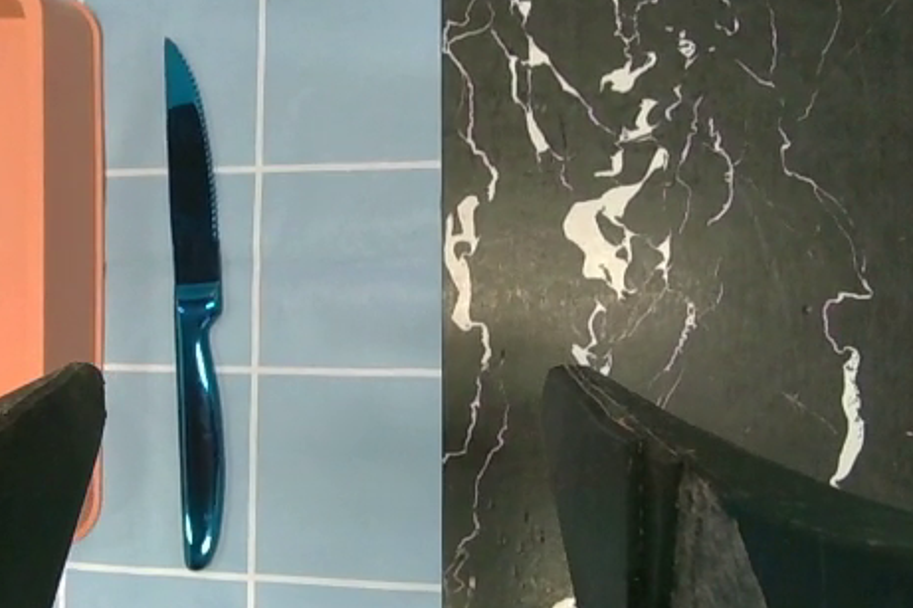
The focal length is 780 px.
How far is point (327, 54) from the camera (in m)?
0.317
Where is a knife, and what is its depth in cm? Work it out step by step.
Location: (193, 202)
Endpoints: (188, 67), (208, 564)
Span in pixels = √((208 - 188)² + (564 - 67)²) = 497 px
Real span ≈ 20.3 cm
Depth = focal length × real span / span in pixels = 780 × 20.3 / 497 = 31.9 cm
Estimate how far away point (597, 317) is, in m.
0.296
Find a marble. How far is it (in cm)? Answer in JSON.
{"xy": [721, 20], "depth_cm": 29.4}
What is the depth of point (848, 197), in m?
0.284
